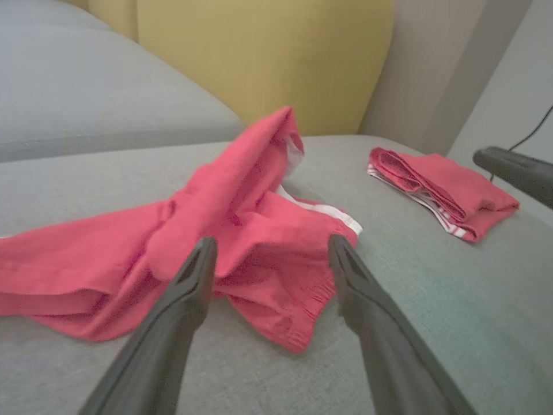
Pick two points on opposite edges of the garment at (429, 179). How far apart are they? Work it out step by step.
Real size ≈ 17.8 cm
Endpoints: (384, 148), (494, 224)
Size in pixels = √((494 − 384)² + (224 − 148)²) = 134 px
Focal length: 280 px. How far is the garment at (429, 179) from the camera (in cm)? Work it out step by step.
Depth = focal length × real size / size in pixels = 280 × 17.8 / 134 = 37.2 cm
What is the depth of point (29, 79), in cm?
53.8
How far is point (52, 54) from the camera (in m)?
0.699
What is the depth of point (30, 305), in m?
0.157
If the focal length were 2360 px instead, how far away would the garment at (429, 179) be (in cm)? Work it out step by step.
Depth = focal length × real size / size in pixels = 2360 × 17.8 / 134 = 313.5 cm
